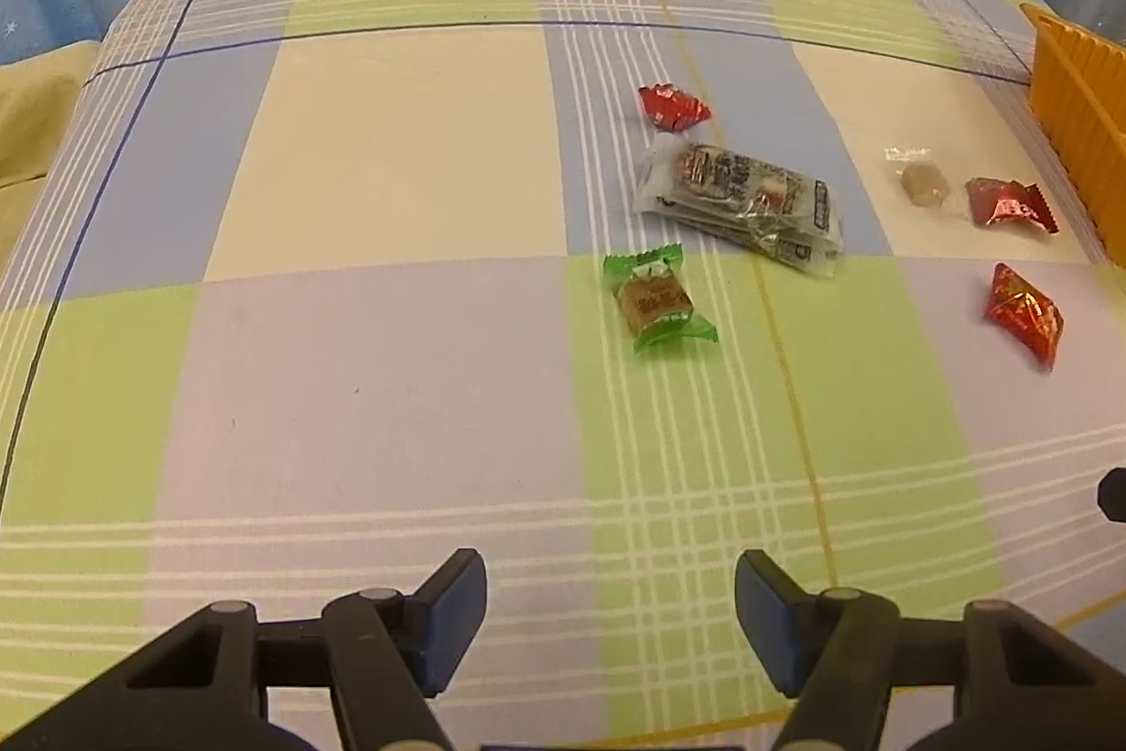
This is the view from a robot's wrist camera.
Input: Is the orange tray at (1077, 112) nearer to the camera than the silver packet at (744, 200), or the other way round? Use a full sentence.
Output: Between the orange tray at (1077, 112) and the silver packet at (744, 200), the nearer to the camera turns out to be the silver packet.
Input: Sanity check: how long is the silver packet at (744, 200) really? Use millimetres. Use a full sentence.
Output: Physically, the silver packet at (744, 200) is about 85 mm in length.
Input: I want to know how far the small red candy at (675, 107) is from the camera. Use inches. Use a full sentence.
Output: Along the camera's viewing axis, the small red candy at (675, 107) is 11.4 in out.
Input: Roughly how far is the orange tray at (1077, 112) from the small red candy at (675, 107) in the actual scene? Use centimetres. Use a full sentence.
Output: distance from the orange tray at (1077, 112) to the small red candy at (675, 107) is roughly 25.9 cm
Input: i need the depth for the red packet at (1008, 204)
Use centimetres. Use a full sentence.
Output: From the viewpoint of this photo, the red packet at (1008, 204) is 30.2 cm away.
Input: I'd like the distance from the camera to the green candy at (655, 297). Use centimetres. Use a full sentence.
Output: The range from the camera to the green candy at (655, 297) is 23.9 cm.
